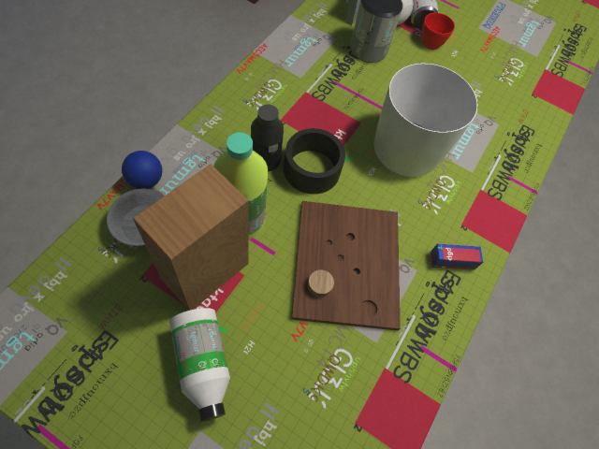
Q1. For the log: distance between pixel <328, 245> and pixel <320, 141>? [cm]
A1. About 17.8 cm

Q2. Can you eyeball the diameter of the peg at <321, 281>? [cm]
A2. About 3.5 cm

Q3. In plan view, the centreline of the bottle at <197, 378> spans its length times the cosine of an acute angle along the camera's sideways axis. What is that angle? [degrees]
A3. About 73°

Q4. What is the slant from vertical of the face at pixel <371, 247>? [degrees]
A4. About 90°

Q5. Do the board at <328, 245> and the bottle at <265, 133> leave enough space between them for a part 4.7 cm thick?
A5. Yep

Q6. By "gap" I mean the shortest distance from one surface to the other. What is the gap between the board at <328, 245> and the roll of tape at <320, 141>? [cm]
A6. About 2.0 cm

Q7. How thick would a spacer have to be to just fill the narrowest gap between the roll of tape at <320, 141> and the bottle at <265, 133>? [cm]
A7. About 0.7 cm

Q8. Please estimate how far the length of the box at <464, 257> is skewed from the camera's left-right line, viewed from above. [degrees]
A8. About 2°

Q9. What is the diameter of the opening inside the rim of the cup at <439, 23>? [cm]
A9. About 5.6 cm

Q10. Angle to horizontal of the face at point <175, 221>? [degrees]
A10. About 0°

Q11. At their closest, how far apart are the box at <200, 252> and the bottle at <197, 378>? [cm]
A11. About 1.6 cm

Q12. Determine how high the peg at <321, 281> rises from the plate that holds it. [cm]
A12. About 1.6 cm

